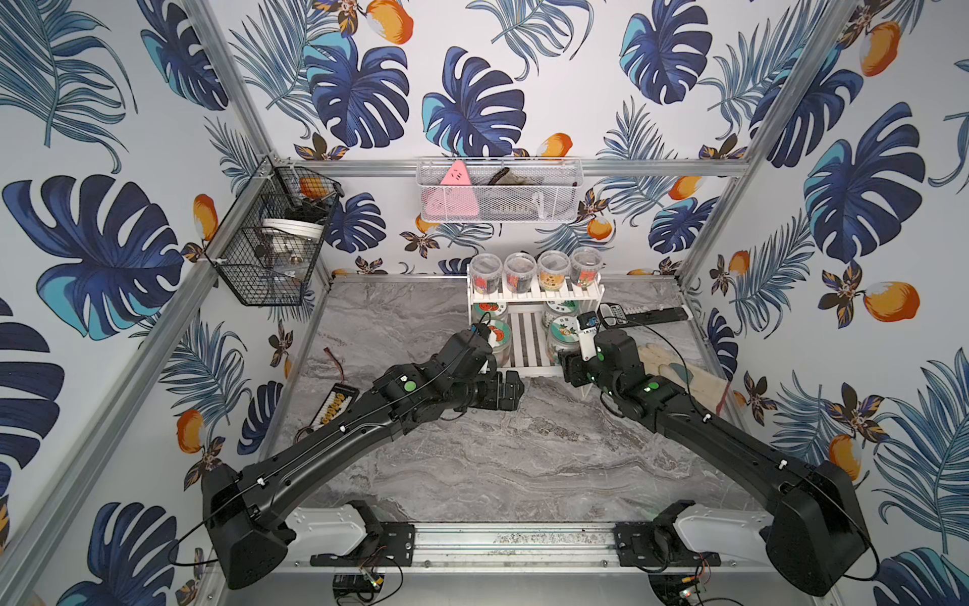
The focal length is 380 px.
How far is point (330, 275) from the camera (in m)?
1.26
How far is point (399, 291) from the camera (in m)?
1.21
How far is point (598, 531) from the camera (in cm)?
78.9
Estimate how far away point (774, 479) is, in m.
0.44
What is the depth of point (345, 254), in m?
1.21
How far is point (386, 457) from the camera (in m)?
0.88
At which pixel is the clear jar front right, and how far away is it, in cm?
(554, 266), 79.5 cm
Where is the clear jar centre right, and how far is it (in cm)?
(587, 263), 79.8 cm
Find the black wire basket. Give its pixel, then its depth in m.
(277, 246), 0.926 m
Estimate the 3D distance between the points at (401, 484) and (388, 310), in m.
0.52
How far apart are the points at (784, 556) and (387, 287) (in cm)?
109.8
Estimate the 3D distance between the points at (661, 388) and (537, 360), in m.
0.33
